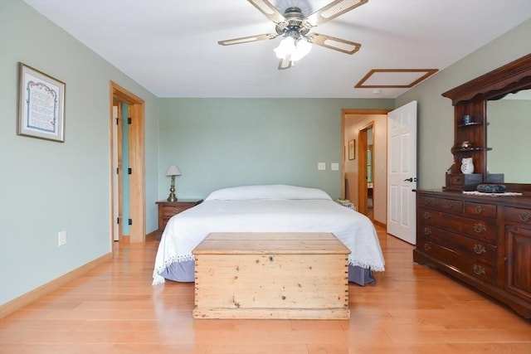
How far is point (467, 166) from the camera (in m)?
2.574
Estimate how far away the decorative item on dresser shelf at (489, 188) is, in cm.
215.8
